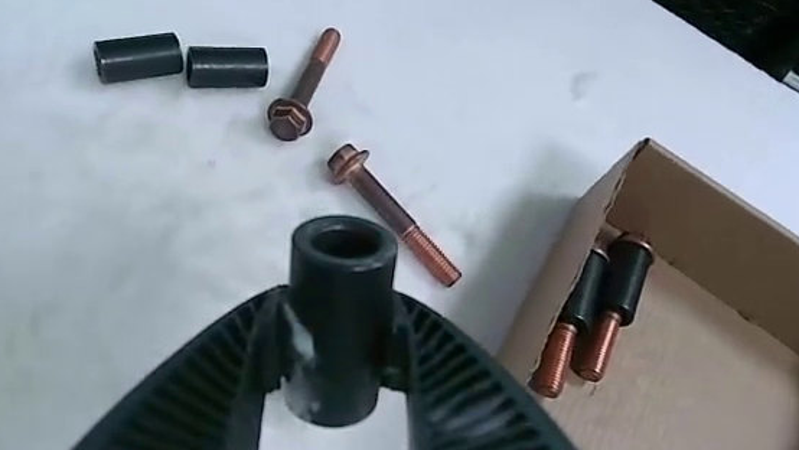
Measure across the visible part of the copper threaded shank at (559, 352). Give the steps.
Actual size ≈ 3.0 cm
Edges: (542, 394), (571, 325)
Size in the image = √((571 − 542)² + (394 − 325)²) = 75 px
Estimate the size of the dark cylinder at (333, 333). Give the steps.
Actual size ≈ 4.1 cm
Edges: (319, 425), (352, 218)
Size in the image = √((352 − 319)² + (425 − 218)²) = 210 px
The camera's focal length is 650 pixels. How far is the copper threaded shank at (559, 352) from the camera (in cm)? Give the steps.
Distance = focal length × actual size ÷ size in the image = 650 × 3.0 ÷ 75 = 26.0 cm
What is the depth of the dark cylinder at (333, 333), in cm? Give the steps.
Distance = focal length × actual size ÷ size in the image = 650 × 4.1 ÷ 210 = 12.7 cm
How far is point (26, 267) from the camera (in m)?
0.225
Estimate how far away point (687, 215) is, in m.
0.286
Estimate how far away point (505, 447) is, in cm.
8.8
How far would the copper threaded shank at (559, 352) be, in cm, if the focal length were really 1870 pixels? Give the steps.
Distance = focal length × actual size ÷ size in the image = 1870 × 3.0 ÷ 75 = 74.8 cm
